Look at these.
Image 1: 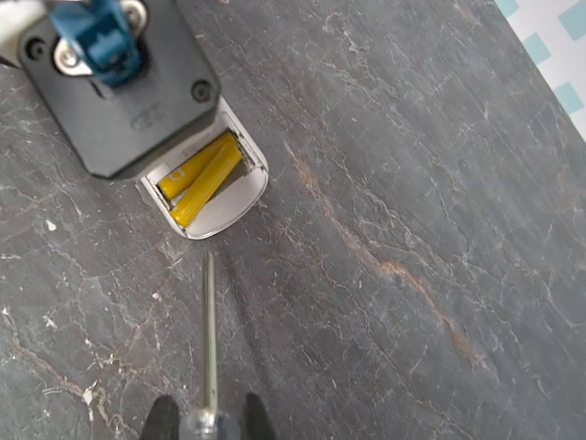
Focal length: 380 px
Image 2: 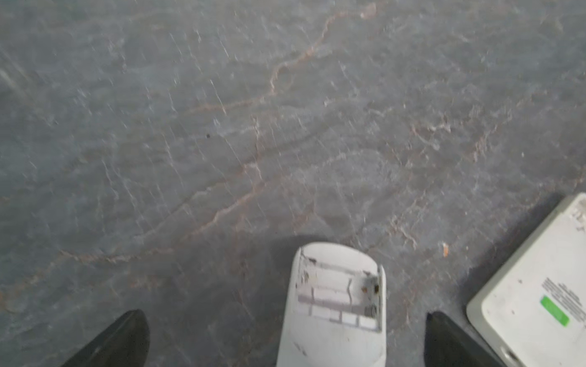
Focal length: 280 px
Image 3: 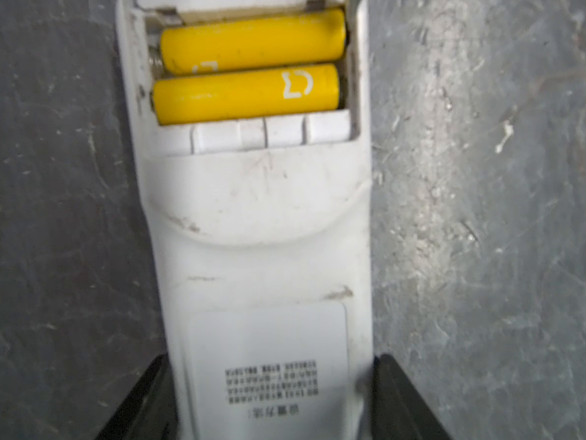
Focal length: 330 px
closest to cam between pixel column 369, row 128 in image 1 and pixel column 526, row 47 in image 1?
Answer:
Of pixel column 369, row 128 in image 1 and pixel column 526, row 47 in image 1, nearest the camera position is pixel column 369, row 128 in image 1.
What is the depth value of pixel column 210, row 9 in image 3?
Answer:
The depth of pixel column 210, row 9 in image 3 is 6.7cm.
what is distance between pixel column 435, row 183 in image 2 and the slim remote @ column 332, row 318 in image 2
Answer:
Between pixel column 435, row 183 in image 2 and the slim remote @ column 332, row 318 in image 2, the distance is 13.2cm.
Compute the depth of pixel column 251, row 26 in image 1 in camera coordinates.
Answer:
The distance between the camera and pixel column 251, row 26 in image 1 comes out to 26.5cm.
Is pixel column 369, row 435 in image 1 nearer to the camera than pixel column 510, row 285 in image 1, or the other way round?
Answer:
Between pixel column 510, row 285 in image 1 and pixel column 369, row 435 in image 1, the one that comes first in depth is pixel column 369, row 435 in image 1.
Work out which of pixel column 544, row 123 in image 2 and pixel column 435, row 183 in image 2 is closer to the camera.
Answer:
Of pixel column 435, row 183 in image 2 and pixel column 544, row 123 in image 2, the one nearer the lens is pixel column 435, row 183 in image 2.
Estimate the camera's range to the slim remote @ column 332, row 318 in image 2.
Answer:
The distance from the camera to the slim remote @ column 332, row 318 in image 2 is 15.9cm.
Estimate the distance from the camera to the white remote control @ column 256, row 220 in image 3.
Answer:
The white remote control @ column 256, row 220 in image 3 is at a depth of 7.6cm.
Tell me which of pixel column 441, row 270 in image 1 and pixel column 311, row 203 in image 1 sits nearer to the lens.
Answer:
Looking at pixel column 441, row 270 in image 1 and pixel column 311, row 203 in image 1, what sits nearer the lens is pixel column 311, row 203 in image 1.
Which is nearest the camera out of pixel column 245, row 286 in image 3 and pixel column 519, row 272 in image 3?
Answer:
Of pixel column 245, row 286 in image 3 and pixel column 519, row 272 in image 3, the lower depth value goes to pixel column 245, row 286 in image 3.
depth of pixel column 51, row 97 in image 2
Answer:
The picture puts pixel column 51, row 97 in image 2 at a depth of 23.4cm.
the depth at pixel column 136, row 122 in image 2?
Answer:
Pixel column 136, row 122 in image 2 is at a depth of 22.9cm.
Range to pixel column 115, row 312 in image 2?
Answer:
The picture puts pixel column 115, row 312 in image 2 at a depth of 16.5cm.
